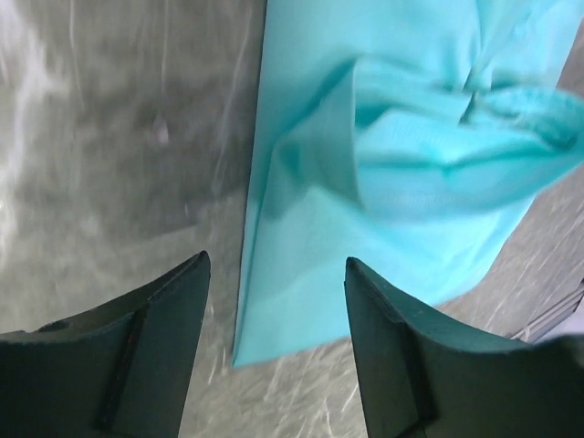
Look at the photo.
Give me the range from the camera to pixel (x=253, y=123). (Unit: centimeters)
Around 15.8 cm
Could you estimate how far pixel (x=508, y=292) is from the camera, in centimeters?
Around 43.1 cm
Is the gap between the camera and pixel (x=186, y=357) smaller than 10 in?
Yes
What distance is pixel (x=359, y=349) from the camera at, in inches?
Around 4.7 in
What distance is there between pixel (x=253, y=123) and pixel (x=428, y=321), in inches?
Around 4.4 in
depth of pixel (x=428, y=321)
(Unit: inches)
Around 3.2 in
